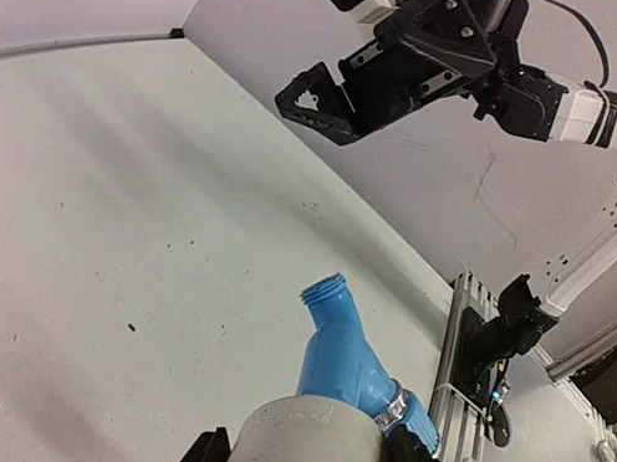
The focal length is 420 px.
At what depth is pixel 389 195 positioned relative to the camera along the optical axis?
30.02 inches

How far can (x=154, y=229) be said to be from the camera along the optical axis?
0.42 m

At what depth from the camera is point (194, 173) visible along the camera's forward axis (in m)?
0.51

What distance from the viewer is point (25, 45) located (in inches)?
18.25

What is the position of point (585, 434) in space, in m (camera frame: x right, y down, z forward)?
(0.593, 0.435, 0.701)

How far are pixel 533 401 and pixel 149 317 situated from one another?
0.66m

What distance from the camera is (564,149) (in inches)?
24.01

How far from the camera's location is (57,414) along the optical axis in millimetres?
245

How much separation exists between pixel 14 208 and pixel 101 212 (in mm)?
89

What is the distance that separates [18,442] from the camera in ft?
0.70

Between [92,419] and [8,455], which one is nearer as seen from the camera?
[8,455]

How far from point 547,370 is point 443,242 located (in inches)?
14.45

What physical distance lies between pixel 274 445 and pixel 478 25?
10.36 inches

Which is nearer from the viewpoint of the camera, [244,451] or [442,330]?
[244,451]

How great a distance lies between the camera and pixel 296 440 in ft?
0.25

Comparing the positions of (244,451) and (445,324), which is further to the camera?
(445,324)

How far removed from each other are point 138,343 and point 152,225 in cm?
13.7

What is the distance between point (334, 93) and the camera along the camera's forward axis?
0.31 m

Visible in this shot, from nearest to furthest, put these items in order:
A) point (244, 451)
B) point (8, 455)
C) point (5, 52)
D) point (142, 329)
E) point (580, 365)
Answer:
point (244, 451) → point (8, 455) → point (142, 329) → point (5, 52) → point (580, 365)

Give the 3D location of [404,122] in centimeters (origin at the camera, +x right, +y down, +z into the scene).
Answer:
(16.6, -18.8, 70.4)

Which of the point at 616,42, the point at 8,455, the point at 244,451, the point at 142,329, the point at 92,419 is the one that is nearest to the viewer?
the point at 244,451

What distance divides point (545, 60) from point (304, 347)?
56.7 cm

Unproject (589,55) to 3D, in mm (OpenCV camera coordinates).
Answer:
(446, -282, 532)
